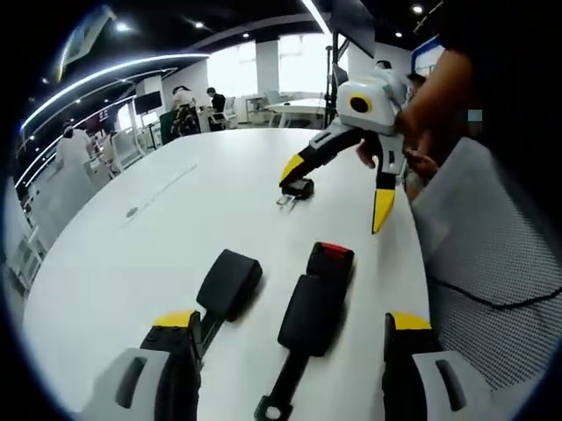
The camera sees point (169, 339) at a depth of 2.4 inches.
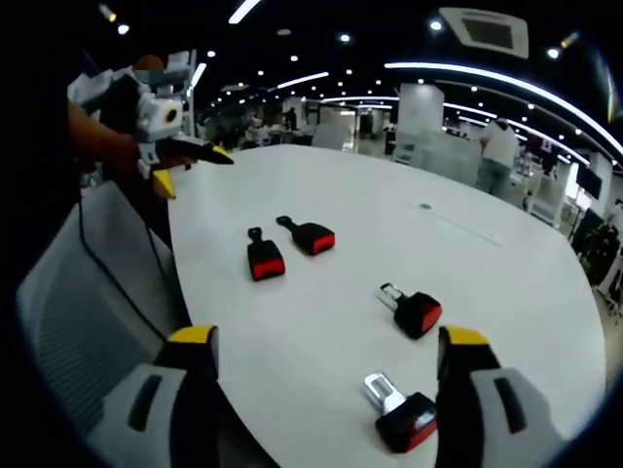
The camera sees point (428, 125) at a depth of 157.0 inches.
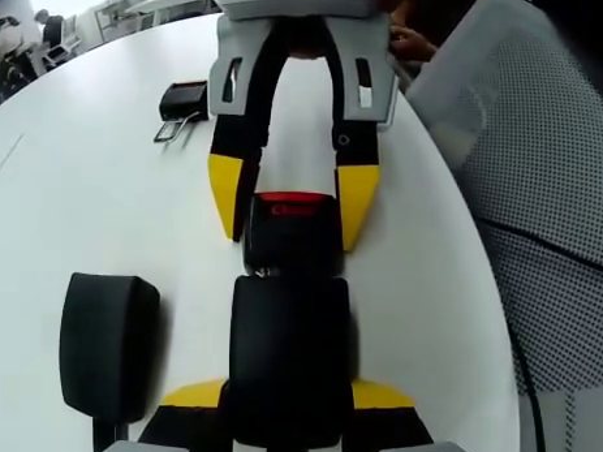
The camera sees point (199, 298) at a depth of 5.4 inches.
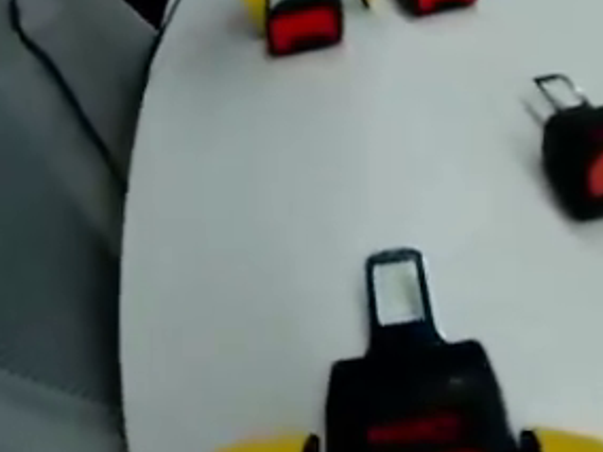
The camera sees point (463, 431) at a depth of 3.9 inches.
